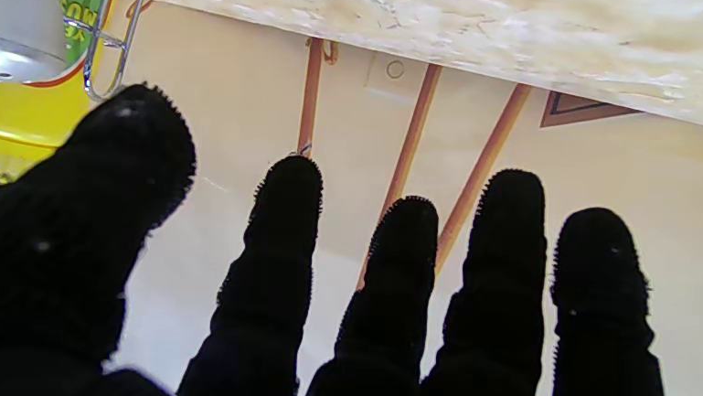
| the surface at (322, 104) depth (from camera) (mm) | 416 |
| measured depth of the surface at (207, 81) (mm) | 429 |
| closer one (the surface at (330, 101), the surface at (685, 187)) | surface at (685, 187) |
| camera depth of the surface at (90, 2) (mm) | 168 |
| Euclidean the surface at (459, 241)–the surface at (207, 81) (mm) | 251 |
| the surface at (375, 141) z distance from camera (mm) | 408 |
